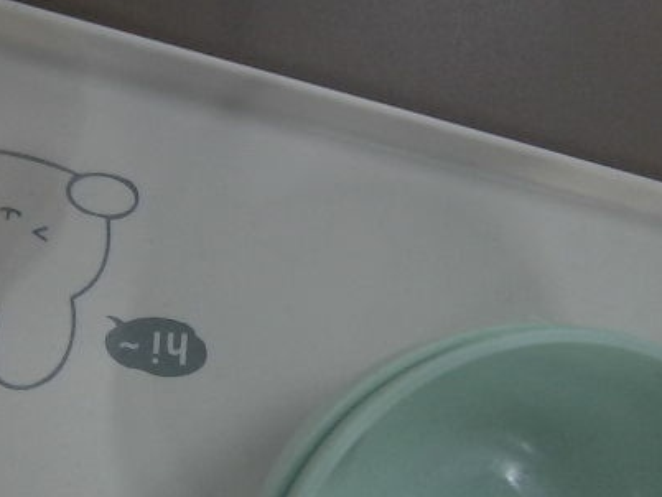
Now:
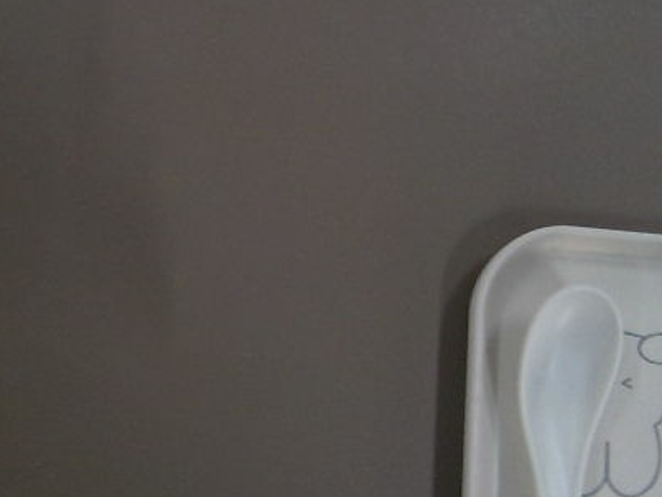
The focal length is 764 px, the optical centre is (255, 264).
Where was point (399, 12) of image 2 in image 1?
out of view
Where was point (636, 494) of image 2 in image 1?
[25, 386]
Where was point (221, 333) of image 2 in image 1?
out of view
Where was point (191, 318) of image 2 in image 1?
out of view
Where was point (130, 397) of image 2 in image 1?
out of view
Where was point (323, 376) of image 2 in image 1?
out of view
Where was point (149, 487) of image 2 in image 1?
out of view
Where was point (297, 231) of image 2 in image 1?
out of view
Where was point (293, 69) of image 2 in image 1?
out of view
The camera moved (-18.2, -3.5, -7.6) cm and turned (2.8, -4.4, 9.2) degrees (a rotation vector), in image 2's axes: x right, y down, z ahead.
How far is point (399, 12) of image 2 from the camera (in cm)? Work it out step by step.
In image 1: out of view, so can't triangulate
Depth: about 28.6 cm
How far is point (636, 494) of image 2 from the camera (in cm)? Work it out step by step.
In image 1: (25, 386)
Lens distortion: small
Corrected for the turn = (25, 386) rotated by (-2.8, 4.4, -9.2) degrees = (111, 452)
Disparity in x = 111 - 636 = -525 px
Pixels from centre = 111 - 255 = -144 px
Depth = (focal length * move right - pixels from centre * move ahead) / disparity = (764 * (-18.2) - (-144) * (-7.6)) / (-525) = (-13904.8 - 1094.4) / (-525) = -14999.2 / (-525) = 28.6 cm
